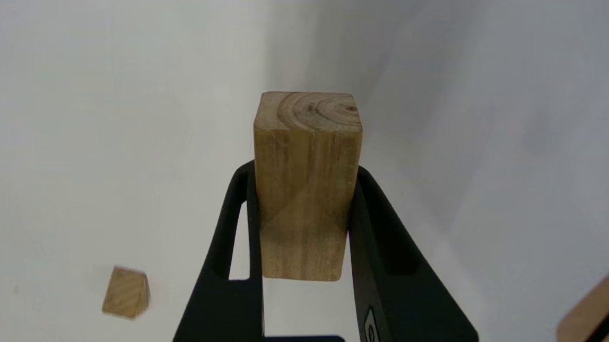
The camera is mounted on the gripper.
**Question:** The chunky arched block: how wide? Measure in metres. Reply in plain English.
**Answer:** About 0.029 m, judging by the image.

**Question:** What's the physical length of the chunky arched block? Measure in metres. Reply in plain English.
**Answer:** I make the chunky arched block about 0.064 m.

